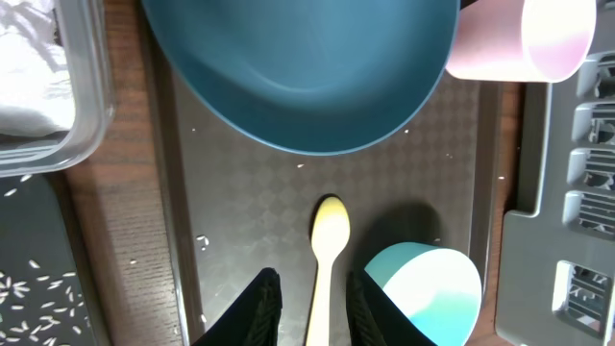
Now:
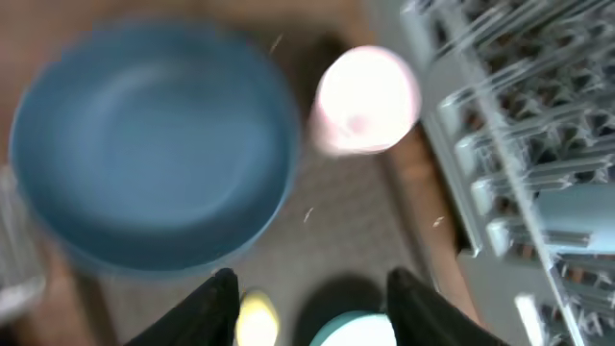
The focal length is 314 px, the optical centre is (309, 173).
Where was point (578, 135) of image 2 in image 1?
out of view
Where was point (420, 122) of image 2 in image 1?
hidden
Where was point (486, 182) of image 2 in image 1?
[587, 150]
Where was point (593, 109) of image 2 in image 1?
out of view
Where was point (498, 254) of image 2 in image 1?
[564, 219]
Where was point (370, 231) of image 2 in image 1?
[451, 167]
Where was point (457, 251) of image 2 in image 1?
[505, 210]
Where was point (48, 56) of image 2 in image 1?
out of view
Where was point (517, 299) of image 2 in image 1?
[560, 263]
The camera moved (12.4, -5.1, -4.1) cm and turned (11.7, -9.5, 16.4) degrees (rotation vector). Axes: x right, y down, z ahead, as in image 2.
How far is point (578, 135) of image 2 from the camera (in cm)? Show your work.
Same point in image 1: out of view, so can't triangulate
Depth ~ 36.9 cm
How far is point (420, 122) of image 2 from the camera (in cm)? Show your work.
Same point in image 1: hidden, so can't triangulate
Depth ~ 34.0 cm
